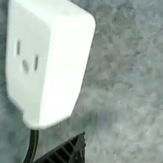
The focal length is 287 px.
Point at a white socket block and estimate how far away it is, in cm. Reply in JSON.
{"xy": [46, 57], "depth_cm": 10.6}
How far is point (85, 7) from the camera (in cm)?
12.5
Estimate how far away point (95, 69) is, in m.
0.141
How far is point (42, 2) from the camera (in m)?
0.107
